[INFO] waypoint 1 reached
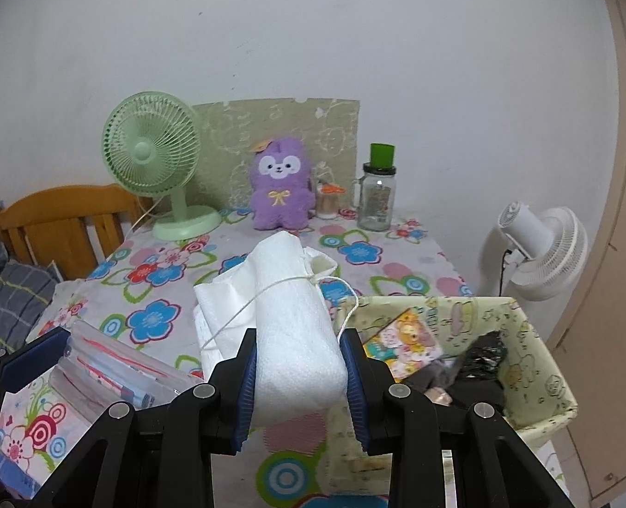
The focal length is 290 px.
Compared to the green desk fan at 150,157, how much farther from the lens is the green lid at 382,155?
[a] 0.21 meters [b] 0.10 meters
[b]
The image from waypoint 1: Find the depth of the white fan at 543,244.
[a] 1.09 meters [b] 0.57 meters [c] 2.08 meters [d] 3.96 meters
[b]
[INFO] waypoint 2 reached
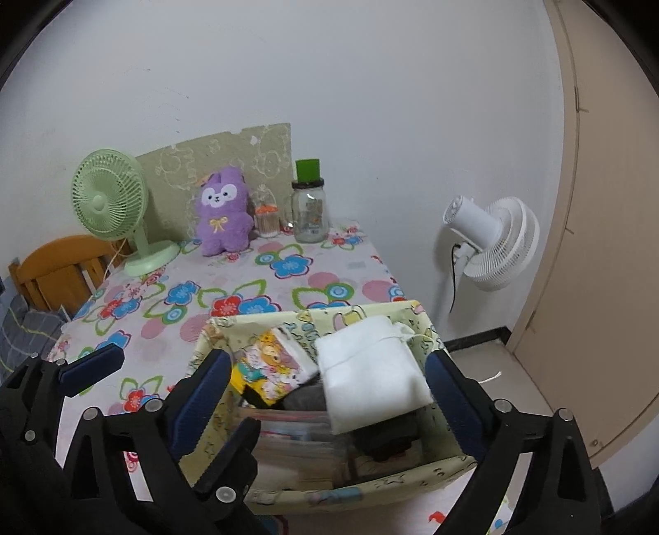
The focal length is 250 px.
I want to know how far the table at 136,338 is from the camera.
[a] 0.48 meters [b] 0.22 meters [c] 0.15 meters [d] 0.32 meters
[d]
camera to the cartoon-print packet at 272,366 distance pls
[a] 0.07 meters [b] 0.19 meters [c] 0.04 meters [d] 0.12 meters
[b]
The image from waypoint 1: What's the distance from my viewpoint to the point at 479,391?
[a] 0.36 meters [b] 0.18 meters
[b]
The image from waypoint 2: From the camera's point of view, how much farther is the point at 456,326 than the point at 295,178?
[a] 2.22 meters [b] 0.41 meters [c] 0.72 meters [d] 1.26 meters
[b]
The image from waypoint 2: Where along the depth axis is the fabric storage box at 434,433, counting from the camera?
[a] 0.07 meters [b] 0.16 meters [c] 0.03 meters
[b]
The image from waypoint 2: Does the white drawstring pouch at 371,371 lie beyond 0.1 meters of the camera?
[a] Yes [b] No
[a]
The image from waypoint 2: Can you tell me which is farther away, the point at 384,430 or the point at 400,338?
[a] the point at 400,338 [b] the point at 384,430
[a]
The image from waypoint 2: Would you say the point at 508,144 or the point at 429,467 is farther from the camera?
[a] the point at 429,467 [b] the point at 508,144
[b]
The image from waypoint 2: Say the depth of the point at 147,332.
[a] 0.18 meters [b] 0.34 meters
[b]
